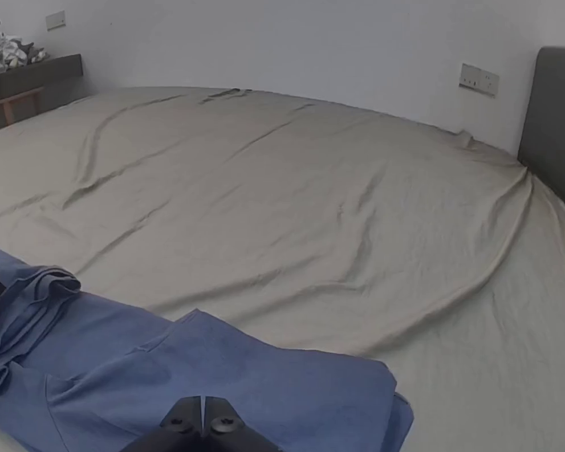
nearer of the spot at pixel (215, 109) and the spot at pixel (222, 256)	spot at pixel (222, 256)
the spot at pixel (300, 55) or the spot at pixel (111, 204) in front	spot at pixel (111, 204)
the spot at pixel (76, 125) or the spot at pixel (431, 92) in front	spot at pixel (76, 125)
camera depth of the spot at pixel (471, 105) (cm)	121
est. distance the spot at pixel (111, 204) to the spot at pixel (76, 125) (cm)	65
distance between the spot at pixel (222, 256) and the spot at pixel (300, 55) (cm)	121
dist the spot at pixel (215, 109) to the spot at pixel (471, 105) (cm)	106
